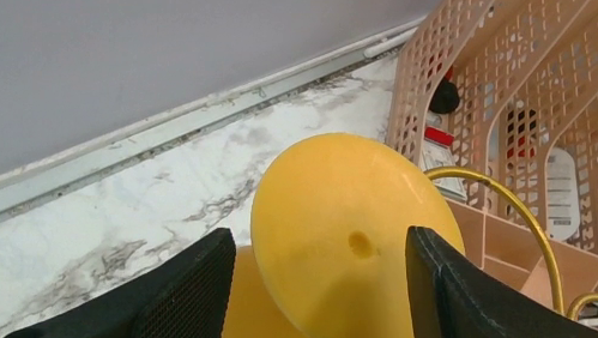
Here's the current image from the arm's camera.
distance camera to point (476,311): 3 inches
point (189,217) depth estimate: 20 inches
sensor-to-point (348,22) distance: 25 inches
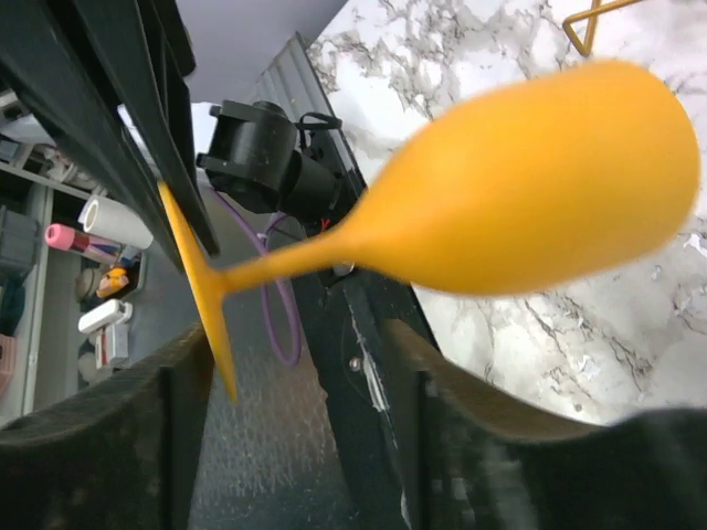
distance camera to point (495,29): 17 inches
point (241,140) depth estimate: 16 inches
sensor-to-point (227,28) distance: 25 inches
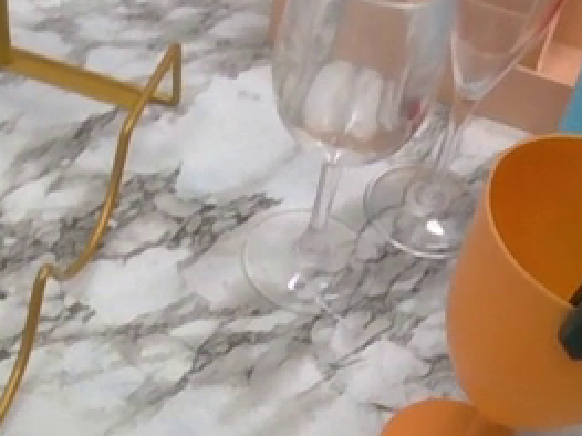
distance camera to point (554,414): 13 inches
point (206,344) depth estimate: 18 inches
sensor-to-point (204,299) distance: 19 inches
